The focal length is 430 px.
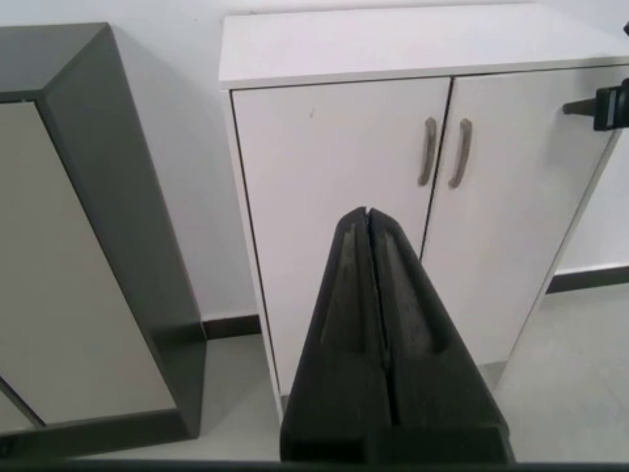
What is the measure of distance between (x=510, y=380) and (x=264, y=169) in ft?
2.661

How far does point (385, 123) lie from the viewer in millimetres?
503

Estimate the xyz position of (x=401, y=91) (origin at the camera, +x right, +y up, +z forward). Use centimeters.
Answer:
(9.9, 16.3, 48.0)

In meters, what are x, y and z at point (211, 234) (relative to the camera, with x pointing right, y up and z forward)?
(-0.211, 0.004, 0.892)

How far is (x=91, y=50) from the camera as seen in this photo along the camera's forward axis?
56.1 cm

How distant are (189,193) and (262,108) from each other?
404 millimetres

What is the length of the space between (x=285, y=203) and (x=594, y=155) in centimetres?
43.0

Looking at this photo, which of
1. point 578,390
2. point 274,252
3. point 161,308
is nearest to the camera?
point 274,252

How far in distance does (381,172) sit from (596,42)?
0.315 meters

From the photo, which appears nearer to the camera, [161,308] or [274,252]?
[274,252]

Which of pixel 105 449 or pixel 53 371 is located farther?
pixel 105 449

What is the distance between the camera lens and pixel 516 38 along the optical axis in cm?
53.5

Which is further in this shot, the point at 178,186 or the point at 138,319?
the point at 178,186

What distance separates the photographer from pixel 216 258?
3.075 feet

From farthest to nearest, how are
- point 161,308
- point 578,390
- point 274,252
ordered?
1. point 578,390
2. point 161,308
3. point 274,252

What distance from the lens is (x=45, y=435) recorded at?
2.874 feet

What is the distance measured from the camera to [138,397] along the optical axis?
0.772 m

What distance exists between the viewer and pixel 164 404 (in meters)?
0.799

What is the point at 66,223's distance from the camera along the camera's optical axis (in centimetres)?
52.7

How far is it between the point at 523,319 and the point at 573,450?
33.8cm

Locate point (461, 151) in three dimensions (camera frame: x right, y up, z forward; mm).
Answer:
(186, 107, 533)

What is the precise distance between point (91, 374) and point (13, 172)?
0.380 m

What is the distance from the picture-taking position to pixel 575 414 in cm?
91.9
